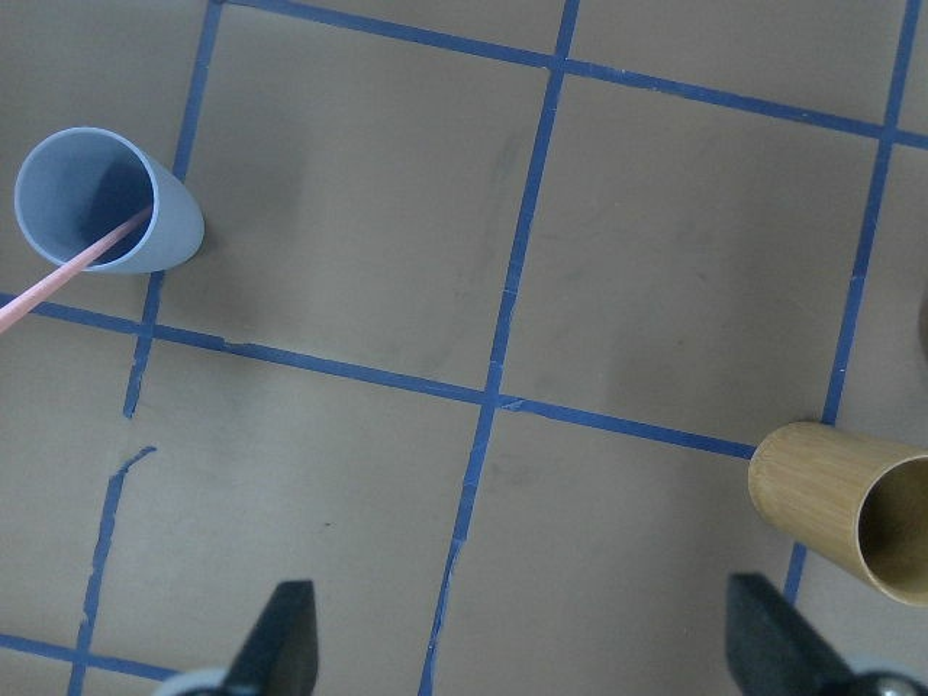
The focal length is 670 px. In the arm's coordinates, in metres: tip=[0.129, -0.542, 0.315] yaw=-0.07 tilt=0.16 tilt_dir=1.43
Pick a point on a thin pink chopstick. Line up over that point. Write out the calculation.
Thin pink chopstick: pixel (18, 308)
Where the gripper would land: (482, 451)
Offset right in the picture ≈ -0.218 m
Offset up in the picture ≈ 0.089 m
Picture right, in the arm's axes = (cos(yaw), sin(yaw)) = (cos(-0.07), sin(-0.07)) = (0.998, -0.070)
Picture up, in the arm's axes = (-sin(yaw), cos(yaw)) = (0.070, 0.998)
Move = offset right · picture right + offset up · picture up = -0.218 · (0.998, -0.070) + 0.089 · (0.070, 0.998) = (-0.211, 0.104) m
Target = tip + move = (0.129, -0.542) + (-0.211, 0.104) = (-0.082, -0.438) m
Length of the move = √((-0.211)² + 0.104²) = 0.235 m
Lined up to begin with (within 0.02 m)? 0.235 ≥ 0.02, so no
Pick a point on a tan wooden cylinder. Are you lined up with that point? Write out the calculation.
Tan wooden cylinder: pixel (843, 492)
Where the gripper would land: (482, 451)
Offset right in the picture ≈ 0.193 m
Offset up in the picture ≈ -0.016 m
Picture right, in the arm's axes = (cos(yaw), sin(yaw)) = (cos(-0.07), sin(-0.07)) = (0.998, -0.070)
Picture up, in the arm's axes = (-sin(yaw), cos(yaw)) = (0.070, 0.998)
Move = offset right · picture right + offset up · picture up = 0.193 · (0.998, -0.070) + (-0.016) · (0.070, 0.998) = (0.191, -0.029) m
Target = tip + move = (0.129, -0.542) + (0.191, -0.029) = (0.320, -0.571) m
Length of the move = √(0.191² + (-0.029)²) = 0.193 m
Lined up (within 0.02 m)? 0.193 ≥ 0.02, so no
